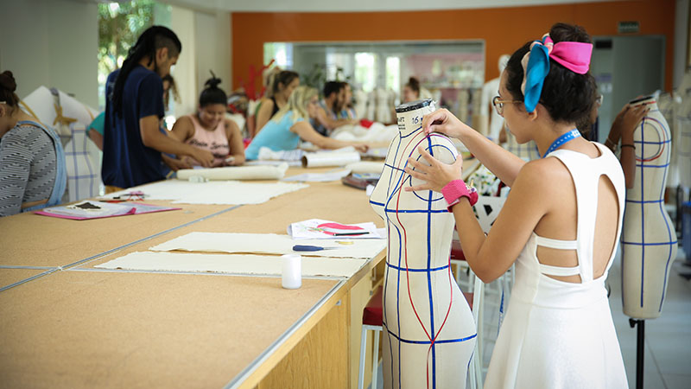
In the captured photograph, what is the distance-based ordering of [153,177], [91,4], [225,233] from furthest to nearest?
[91,4], [153,177], [225,233]

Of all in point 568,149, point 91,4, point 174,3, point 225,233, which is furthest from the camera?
point 174,3

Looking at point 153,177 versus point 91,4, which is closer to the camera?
point 153,177

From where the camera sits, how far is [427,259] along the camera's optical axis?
1.72m

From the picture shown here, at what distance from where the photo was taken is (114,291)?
1.61 metres

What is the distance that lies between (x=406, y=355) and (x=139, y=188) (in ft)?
7.29

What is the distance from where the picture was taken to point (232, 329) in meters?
1.33

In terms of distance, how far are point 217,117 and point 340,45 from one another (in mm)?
7339

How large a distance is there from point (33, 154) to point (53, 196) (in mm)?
253

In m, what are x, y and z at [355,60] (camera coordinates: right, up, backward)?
(0.18, 2.41, -11.50)

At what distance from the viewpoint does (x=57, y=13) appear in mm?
7770

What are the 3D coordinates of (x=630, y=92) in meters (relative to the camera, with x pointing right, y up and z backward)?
(4.54, 1.63, -10.18)

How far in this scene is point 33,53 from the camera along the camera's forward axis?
7402mm

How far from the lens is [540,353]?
4.72 feet

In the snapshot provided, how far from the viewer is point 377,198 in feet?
6.07

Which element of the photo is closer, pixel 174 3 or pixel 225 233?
pixel 225 233

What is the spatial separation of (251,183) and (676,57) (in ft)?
27.5

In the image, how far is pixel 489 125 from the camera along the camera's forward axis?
1027 centimetres

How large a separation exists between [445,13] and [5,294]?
10216mm

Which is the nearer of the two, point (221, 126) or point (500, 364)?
point (500, 364)

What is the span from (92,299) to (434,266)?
0.88m

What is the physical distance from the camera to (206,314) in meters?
1.43

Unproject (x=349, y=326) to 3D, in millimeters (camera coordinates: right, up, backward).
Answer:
(13, -439, -2125)
